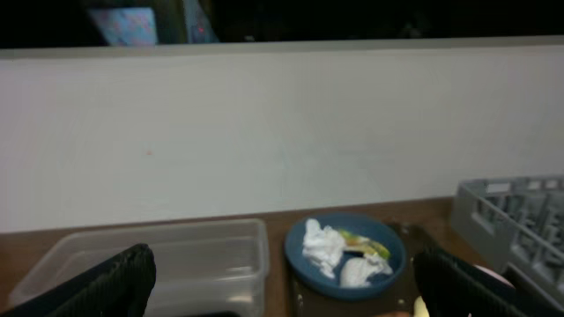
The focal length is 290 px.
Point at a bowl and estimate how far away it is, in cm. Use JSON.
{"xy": [357, 224], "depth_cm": 57.0}
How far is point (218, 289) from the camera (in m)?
0.373
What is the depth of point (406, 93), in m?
0.626
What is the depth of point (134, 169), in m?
0.611
